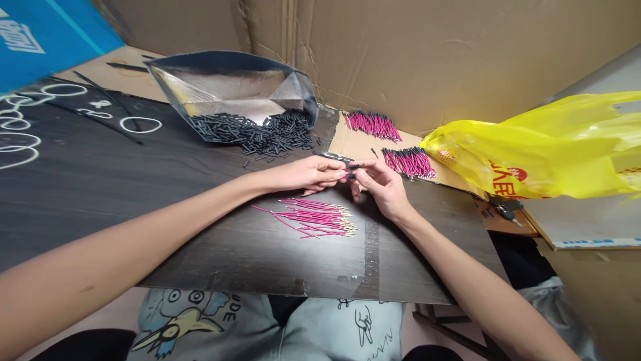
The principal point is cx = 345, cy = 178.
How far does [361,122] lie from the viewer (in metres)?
0.412

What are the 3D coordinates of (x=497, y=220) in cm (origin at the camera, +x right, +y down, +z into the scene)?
(37.1, 13.5, 38.6)

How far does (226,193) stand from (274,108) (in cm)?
26.9

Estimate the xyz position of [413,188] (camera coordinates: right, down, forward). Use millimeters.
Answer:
(151, 28, 350)

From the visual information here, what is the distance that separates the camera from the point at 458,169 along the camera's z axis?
390 mm

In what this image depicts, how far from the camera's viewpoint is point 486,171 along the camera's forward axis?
35.9cm

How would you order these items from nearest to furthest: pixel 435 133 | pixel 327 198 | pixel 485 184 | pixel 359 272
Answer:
pixel 359 272 < pixel 327 198 < pixel 485 184 < pixel 435 133

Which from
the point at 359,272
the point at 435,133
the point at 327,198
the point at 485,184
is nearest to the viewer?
the point at 359,272

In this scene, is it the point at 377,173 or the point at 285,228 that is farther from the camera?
the point at 377,173

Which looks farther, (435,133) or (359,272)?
(435,133)

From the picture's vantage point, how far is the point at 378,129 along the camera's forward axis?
40.8 centimetres

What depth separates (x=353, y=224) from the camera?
0.254 metres

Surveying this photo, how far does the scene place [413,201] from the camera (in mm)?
331

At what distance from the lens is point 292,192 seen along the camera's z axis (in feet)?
0.845

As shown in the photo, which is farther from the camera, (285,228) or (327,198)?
(327,198)

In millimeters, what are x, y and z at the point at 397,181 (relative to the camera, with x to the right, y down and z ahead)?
(80, 5, 242)

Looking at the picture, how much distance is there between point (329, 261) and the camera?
0.701 ft

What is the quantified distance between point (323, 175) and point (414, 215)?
155 millimetres

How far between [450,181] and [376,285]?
338mm

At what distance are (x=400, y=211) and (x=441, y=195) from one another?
19.1 centimetres

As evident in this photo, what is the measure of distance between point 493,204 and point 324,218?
0.460m

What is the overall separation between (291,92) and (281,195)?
0.274m

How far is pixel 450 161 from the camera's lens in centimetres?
39.2
